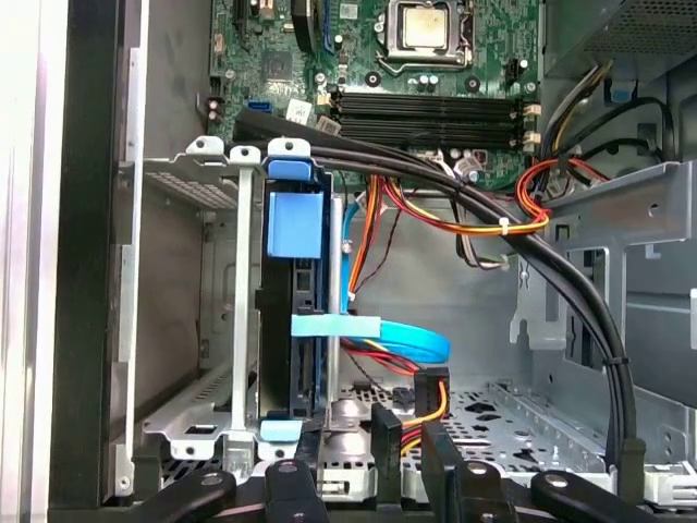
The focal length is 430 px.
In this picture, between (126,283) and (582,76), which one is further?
(582,76)

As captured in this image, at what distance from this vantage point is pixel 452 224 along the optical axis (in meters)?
0.24

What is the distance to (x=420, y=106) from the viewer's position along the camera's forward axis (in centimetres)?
31.2

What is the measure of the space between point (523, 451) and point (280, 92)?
0.28 m

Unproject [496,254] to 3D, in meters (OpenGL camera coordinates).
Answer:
(0.111, 0.009, -0.325)

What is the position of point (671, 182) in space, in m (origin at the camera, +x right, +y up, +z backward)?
(0.144, 0.038, -0.190)

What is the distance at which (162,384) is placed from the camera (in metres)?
0.24

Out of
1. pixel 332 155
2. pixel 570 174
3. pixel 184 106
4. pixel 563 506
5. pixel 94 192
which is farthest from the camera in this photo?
pixel 570 174

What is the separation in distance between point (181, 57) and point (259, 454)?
0.23 m

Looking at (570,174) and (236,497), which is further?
(570,174)

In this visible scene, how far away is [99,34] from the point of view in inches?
6.15

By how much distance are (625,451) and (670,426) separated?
1.57 inches

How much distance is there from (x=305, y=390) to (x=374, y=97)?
222 mm

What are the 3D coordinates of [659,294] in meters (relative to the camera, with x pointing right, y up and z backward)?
(0.186, -0.017, -0.256)

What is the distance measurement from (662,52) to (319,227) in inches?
11.31

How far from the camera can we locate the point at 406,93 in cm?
31.9

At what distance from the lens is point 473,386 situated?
1.087 feet

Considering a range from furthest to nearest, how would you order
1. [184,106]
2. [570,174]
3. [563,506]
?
[570,174] → [184,106] → [563,506]

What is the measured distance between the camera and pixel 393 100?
0.31 m

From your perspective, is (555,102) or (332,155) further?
(555,102)

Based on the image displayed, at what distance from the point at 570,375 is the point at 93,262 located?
0.883 ft

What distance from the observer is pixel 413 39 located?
0.31m

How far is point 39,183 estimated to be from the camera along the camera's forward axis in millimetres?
326
